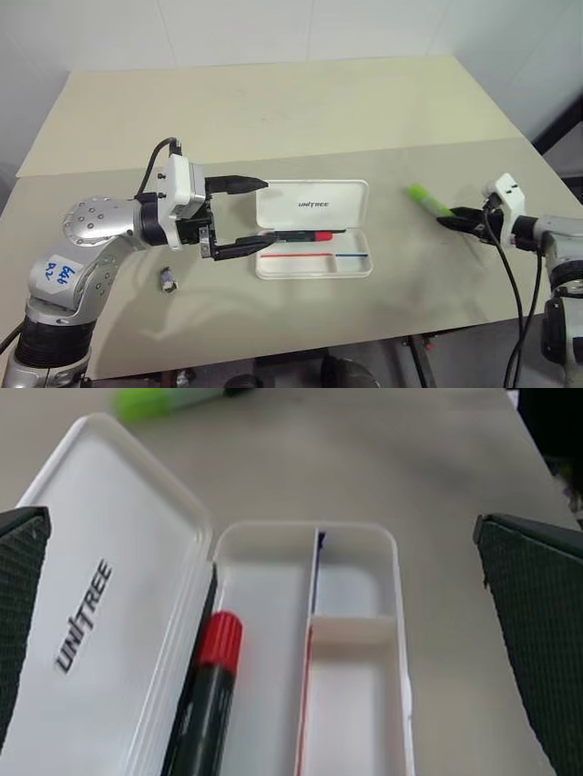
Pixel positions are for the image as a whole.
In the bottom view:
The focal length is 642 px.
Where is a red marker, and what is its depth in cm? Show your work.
Location: (210, 671)
Edge pixels: (174, 742), (222, 752)
Size in the image = √((222 − 174)² + (752 − 742)²) = 49 px
Physical size ≈ 1.8 cm
Distance = focal length × physical size ÷ size in the image = 642 × 1.8 ÷ 49 = 23.6 cm
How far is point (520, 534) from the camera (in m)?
0.090
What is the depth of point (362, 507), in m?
0.344
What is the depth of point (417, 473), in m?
0.363
